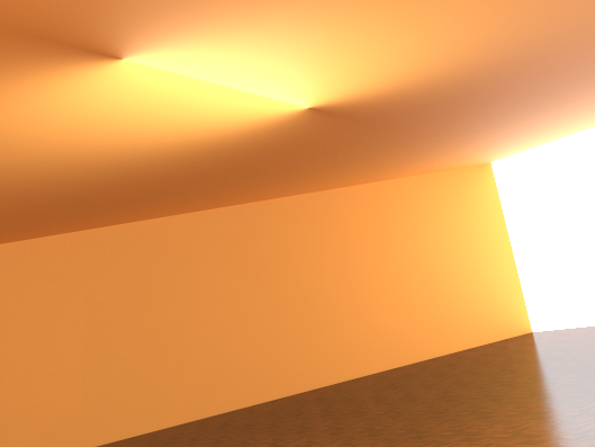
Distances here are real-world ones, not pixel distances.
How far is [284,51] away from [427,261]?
6065 millimetres

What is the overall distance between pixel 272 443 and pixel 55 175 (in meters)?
2.07

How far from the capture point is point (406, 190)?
9604 millimetres

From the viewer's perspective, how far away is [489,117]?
6808 mm

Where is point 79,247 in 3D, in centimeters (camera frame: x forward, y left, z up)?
(802, 178, -19)

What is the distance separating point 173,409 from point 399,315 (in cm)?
238

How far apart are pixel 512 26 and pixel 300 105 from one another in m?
1.11

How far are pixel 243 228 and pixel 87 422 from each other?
215cm

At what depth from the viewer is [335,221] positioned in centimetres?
918

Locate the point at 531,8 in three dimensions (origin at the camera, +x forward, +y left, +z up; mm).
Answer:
(3963, -909, 839)

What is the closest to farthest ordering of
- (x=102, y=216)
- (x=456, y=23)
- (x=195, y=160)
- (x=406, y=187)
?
(x=456, y=23) → (x=195, y=160) → (x=102, y=216) → (x=406, y=187)

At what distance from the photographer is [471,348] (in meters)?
9.59

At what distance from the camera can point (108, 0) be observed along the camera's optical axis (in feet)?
8.90

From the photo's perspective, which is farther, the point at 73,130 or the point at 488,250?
the point at 488,250

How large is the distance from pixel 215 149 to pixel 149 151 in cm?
51

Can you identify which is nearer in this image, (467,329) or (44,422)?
(44,422)

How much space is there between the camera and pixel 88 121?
4.13m

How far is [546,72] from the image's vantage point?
5526mm

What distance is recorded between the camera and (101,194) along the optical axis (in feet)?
20.6

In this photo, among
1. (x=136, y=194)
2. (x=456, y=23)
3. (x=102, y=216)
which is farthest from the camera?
(x=102, y=216)

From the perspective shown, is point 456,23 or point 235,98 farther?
point 235,98

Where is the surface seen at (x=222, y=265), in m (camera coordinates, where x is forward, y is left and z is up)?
(8.58, 0.65, -0.36)

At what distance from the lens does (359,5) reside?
3.35m
